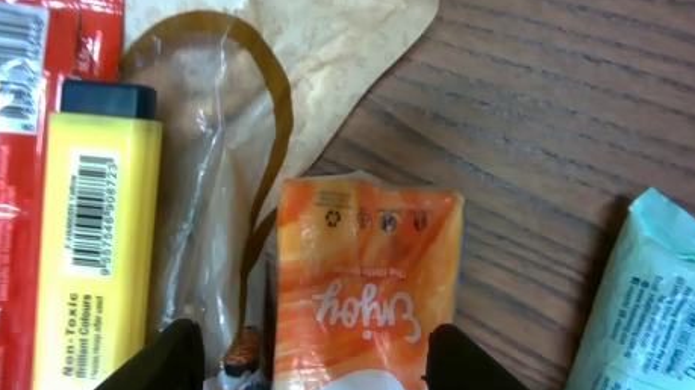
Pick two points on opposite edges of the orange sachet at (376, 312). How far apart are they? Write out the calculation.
Real span ≈ 4.1 cm
Opposite edges: (277, 306), (452, 317)
Apparent span = √((452 − 277)² + (317 − 306)²) = 175 px
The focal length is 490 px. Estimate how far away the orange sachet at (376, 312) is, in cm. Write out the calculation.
Depth = focal length × real span ÷ apparent span = 490 × 4.1 ÷ 175 = 11.5 cm
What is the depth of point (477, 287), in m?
0.149
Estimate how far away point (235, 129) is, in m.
0.131
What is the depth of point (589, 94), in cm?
14.4
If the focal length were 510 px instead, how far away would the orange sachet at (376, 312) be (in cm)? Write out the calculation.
Depth = focal length × real span ÷ apparent span = 510 × 4.1 ÷ 175 = 11.9 cm
